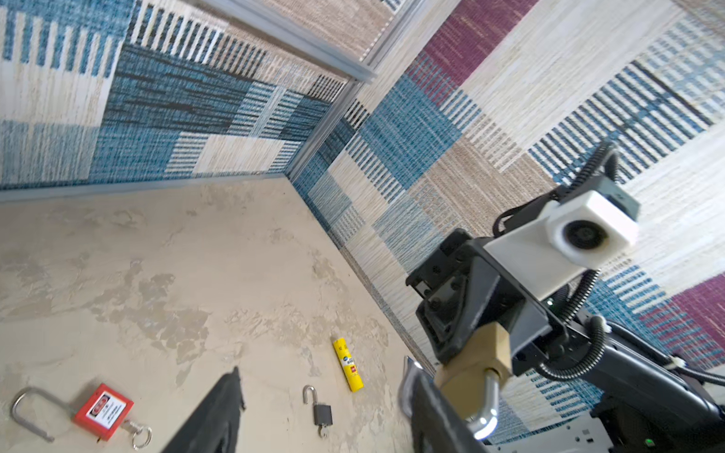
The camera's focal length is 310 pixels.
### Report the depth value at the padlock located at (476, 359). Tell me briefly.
About 0.161 metres from the camera.

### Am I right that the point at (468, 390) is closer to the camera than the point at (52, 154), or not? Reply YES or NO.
YES

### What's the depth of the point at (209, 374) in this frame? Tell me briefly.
Approximately 0.458 metres.

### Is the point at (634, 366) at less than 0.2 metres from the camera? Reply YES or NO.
NO

